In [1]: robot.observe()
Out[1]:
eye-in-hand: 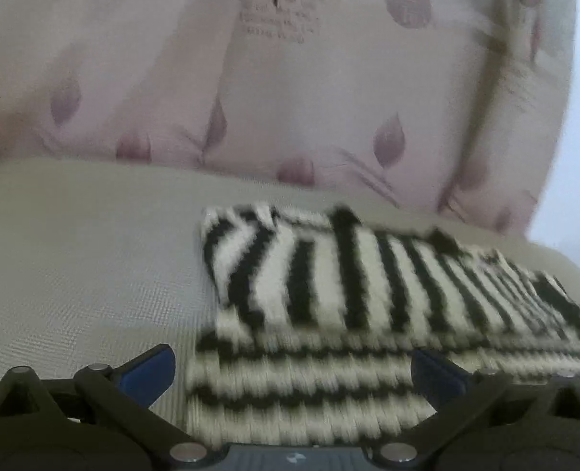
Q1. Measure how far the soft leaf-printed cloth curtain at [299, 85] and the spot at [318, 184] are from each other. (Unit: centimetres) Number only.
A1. 16

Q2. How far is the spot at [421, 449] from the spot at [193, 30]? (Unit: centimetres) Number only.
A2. 52

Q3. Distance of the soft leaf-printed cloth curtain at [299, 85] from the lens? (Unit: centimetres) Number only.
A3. 47

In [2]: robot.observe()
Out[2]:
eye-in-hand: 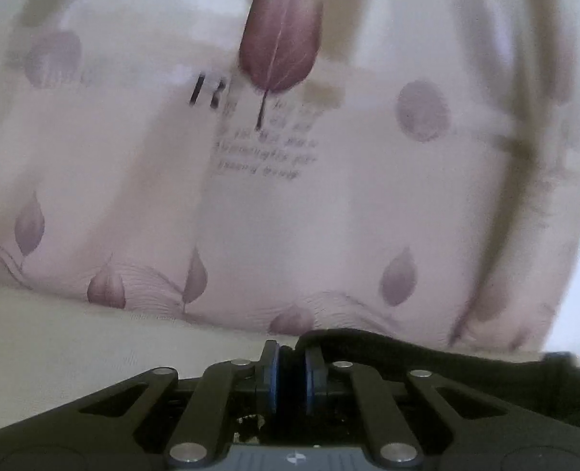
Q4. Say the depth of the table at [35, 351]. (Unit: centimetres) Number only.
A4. 31

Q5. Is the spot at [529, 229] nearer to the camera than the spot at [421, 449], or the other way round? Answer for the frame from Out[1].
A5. spot at [421, 449]

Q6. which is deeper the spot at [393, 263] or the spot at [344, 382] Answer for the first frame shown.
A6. spot at [393, 263]

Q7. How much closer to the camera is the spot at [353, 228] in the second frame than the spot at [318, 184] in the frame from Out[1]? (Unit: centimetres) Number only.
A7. 11

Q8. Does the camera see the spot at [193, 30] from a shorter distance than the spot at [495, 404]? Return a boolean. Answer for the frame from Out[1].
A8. False

